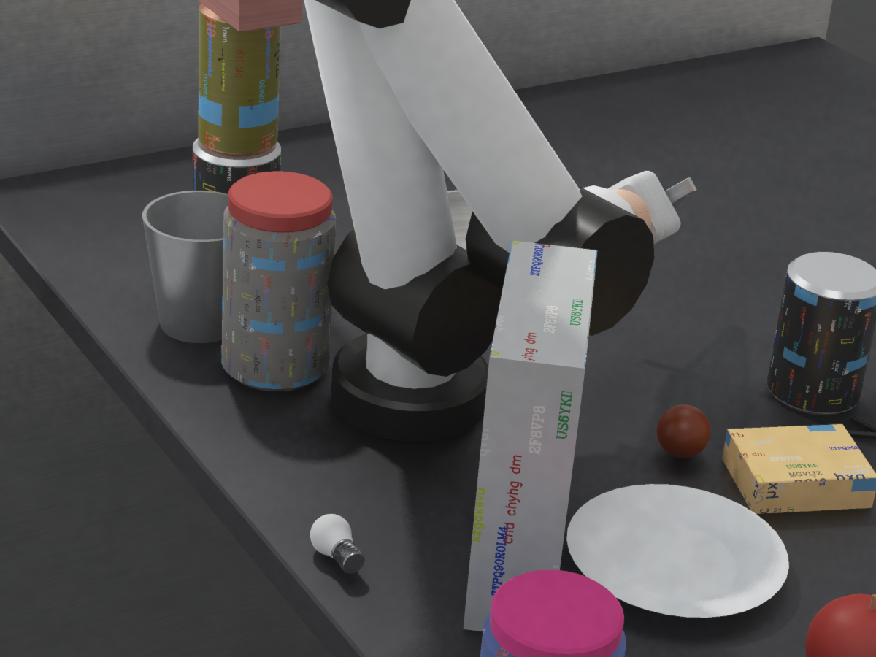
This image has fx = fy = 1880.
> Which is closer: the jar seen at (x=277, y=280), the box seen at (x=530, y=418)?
box
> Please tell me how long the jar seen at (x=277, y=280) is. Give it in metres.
0.17
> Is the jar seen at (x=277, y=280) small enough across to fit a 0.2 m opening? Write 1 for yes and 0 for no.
1
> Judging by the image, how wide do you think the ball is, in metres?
0.04
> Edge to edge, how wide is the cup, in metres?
0.06
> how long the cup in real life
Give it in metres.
0.12
